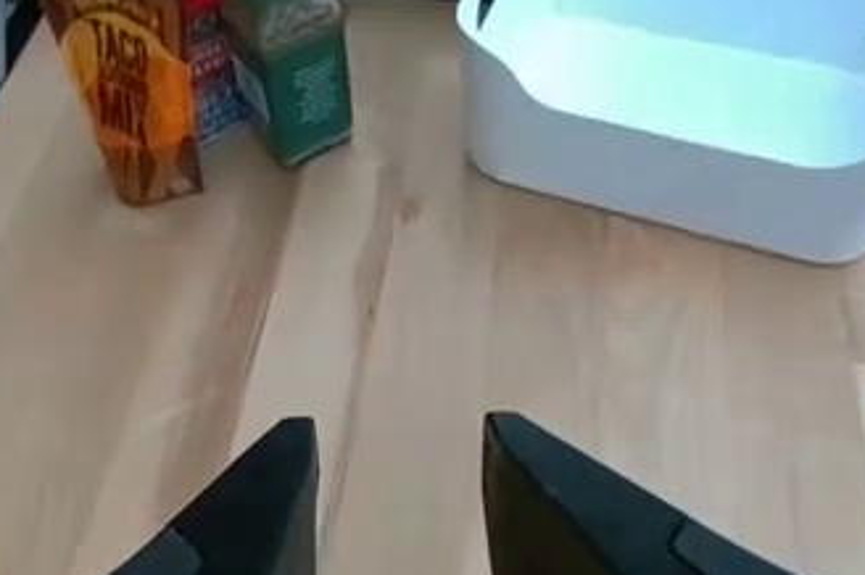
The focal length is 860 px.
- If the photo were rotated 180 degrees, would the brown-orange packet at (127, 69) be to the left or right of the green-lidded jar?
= right
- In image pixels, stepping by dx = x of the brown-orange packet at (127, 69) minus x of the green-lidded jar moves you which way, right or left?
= left
